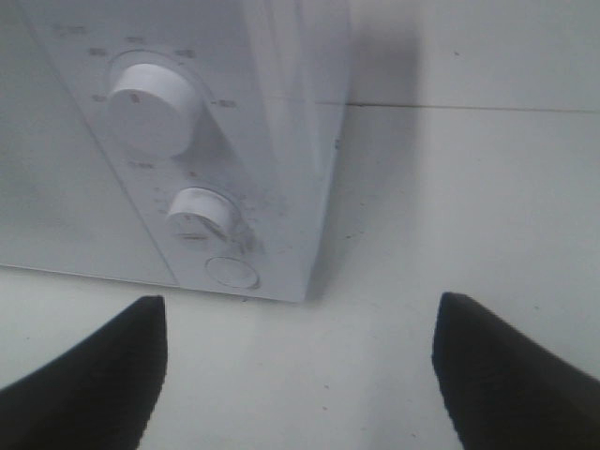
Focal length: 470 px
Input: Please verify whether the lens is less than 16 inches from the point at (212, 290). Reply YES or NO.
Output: YES
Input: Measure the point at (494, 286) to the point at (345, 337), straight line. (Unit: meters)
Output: About 0.115 meters, straight-line.
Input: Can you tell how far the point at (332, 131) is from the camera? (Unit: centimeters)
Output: The point at (332, 131) sits about 37.6 centimeters away.
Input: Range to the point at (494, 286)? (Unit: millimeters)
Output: Estimated at 340 millimeters.
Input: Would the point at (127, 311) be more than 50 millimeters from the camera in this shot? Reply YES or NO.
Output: YES
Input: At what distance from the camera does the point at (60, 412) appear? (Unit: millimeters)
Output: It's roughly 69 millimeters from the lens.
